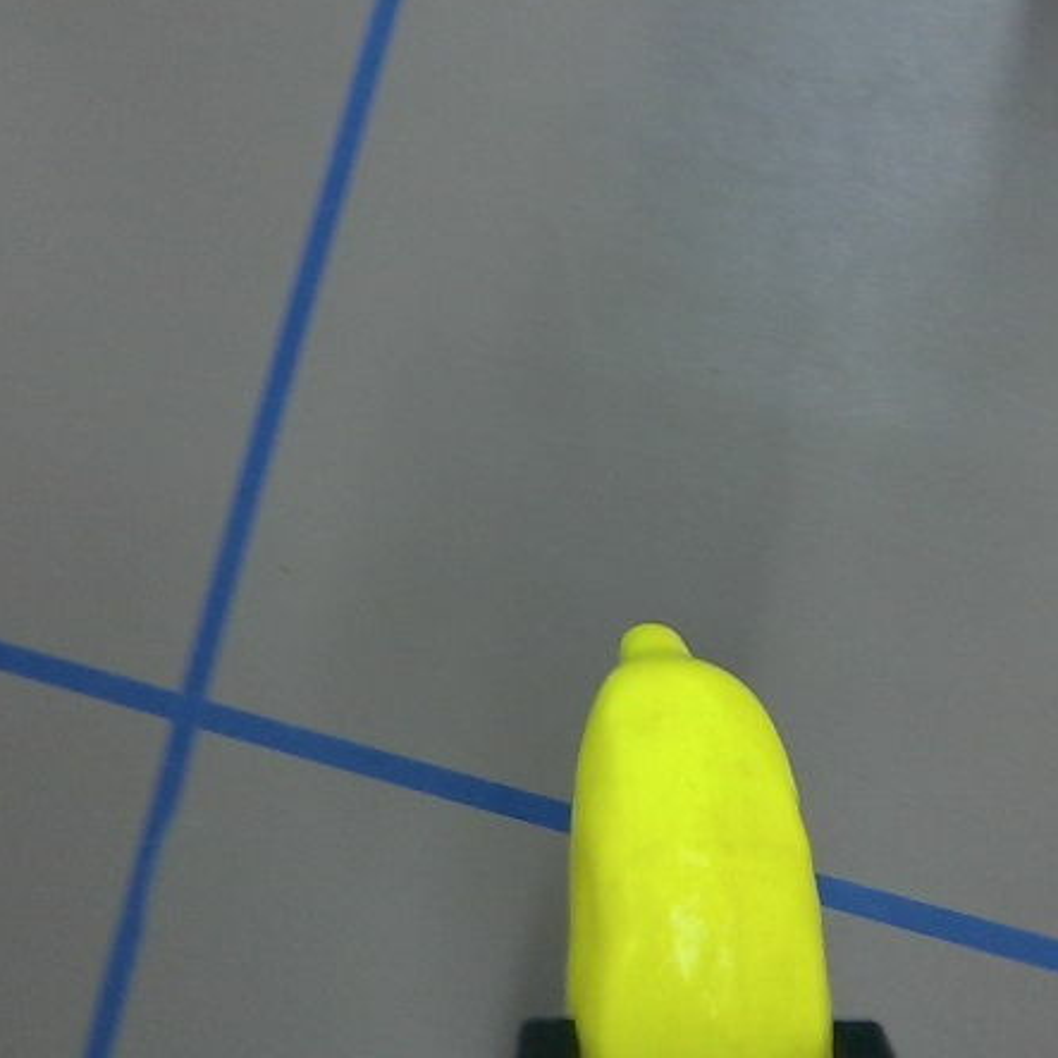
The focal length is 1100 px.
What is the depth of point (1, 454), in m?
0.417
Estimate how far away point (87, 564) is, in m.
0.409
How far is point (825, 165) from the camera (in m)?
0.406
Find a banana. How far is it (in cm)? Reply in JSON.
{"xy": [696, 961], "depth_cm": 14.9}
